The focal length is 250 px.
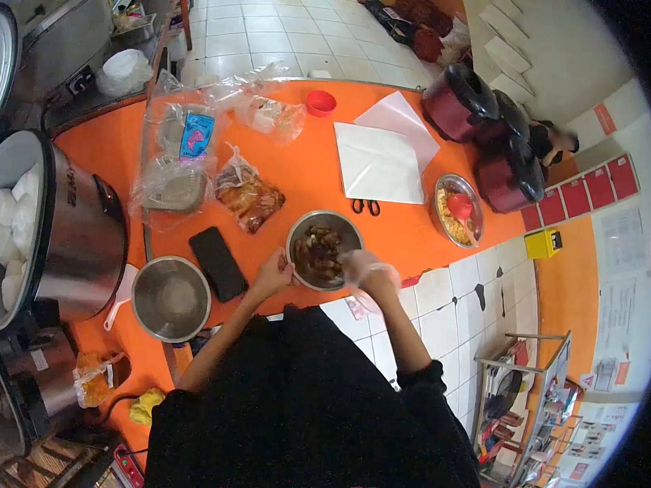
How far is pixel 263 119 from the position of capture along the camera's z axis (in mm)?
546

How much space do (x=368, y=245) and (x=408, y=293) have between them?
42.85 inches

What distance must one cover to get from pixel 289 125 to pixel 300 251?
0.31 m

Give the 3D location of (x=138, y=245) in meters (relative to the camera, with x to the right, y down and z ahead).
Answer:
(-0.418, 0.003, 0.451)

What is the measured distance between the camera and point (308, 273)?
0.56m

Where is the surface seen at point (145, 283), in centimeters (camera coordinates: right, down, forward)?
(-38.7, 8.9, 43.7)

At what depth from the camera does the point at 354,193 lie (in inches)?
25.03

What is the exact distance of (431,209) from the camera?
73.8cm

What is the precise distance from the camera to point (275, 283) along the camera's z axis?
43.6 cm

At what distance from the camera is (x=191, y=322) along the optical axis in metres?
0.48

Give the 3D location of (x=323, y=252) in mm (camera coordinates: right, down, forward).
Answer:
(-5, 19, 589)

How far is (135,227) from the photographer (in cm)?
44.8

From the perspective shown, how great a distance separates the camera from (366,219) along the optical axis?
0.66 metres

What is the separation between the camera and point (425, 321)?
162.4 centimetres
